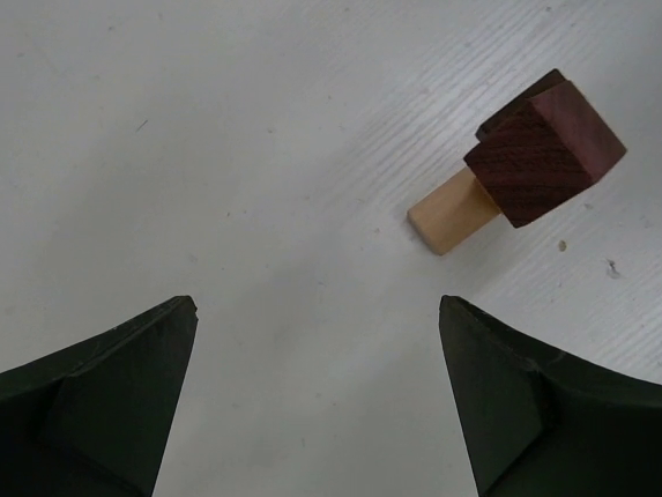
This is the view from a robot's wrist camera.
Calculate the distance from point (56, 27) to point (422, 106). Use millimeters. 235 millimeters
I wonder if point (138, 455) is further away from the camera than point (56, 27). no
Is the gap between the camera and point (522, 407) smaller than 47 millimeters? no
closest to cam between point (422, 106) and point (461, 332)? point (461, 332)
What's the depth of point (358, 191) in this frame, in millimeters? 255 millimeters
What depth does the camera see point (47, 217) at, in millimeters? 286 millimeters
